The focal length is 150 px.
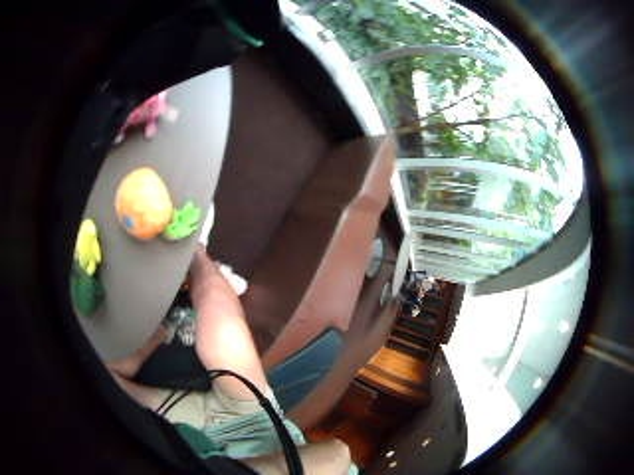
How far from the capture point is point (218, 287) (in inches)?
11.55

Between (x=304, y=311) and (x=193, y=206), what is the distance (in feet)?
1.69

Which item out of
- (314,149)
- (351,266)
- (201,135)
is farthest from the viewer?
(314,149)

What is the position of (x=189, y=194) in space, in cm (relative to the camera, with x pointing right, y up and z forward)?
(-24.1, 6.2, 21.0)

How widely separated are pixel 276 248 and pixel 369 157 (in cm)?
74.6

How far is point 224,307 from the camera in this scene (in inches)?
10.10

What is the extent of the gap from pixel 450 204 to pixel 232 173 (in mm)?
2091

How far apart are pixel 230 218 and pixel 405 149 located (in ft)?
5.34

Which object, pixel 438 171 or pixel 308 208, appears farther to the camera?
pixel 438 171

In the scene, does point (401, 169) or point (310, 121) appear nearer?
point (310, 121)

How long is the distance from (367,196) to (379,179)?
7.19 inches

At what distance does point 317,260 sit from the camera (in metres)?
0.60

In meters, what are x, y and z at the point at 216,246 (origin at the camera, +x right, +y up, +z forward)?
(-0.552, -0.093, 0.684)

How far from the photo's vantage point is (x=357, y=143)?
3.091ft

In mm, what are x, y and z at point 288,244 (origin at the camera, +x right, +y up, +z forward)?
(-177, -83, 781)

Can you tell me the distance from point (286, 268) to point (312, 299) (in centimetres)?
20.8

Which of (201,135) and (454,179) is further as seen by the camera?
(454,179)

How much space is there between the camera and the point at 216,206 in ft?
2.19

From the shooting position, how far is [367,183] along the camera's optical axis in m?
0.71

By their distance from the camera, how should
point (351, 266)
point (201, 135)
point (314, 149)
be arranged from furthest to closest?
point (314, 149) → point (351, 266) → point (201, 135)

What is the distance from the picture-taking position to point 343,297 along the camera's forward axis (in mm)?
734

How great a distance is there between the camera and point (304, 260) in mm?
655

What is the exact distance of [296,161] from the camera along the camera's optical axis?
0.97 meters
